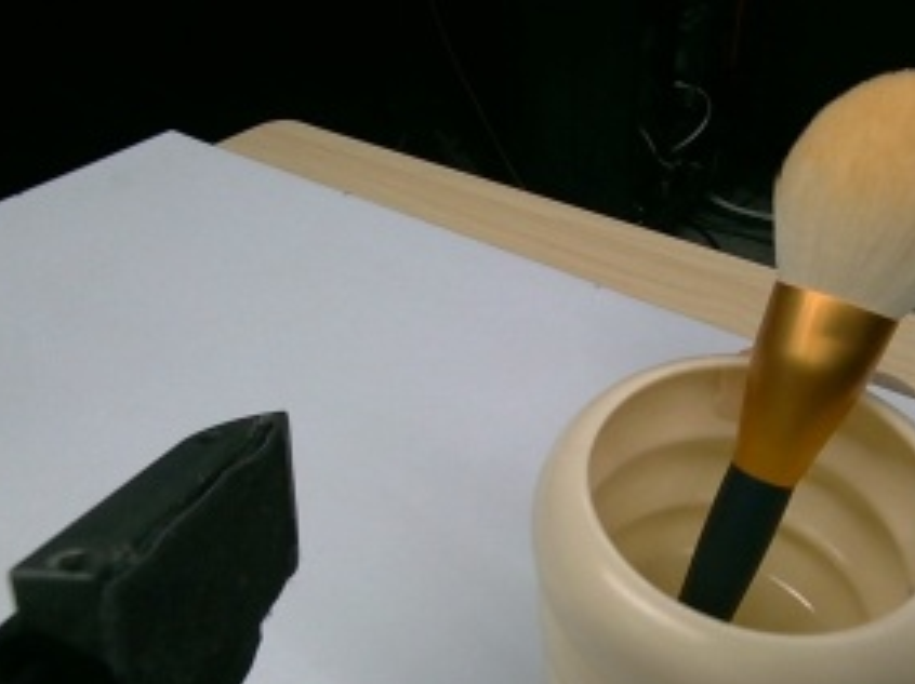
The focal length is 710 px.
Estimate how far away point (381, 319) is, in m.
0.369
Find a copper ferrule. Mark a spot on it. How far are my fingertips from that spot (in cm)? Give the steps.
Where the fingertips would meet: pixel (597, 430), depth ≈ 11.2 cm
Copper ferrule: pixel (822, 338), depth ≈ 15.8 cm
Forward = object depth - fingertip depth = 15.8 - 11.2 = 4.6 cm
Right of the fingertips ≈ 5.4 cm
Down from the fingertips ≈ -1.8 cm
Straight-line distance = √(forward² + right² + down²) = √(4.6² + 5.4² + (-1.8)²) = 7.3 cm
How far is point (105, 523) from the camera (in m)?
0.063
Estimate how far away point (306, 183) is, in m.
0.483
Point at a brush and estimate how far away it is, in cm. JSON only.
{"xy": [893, 179], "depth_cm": 14.6}
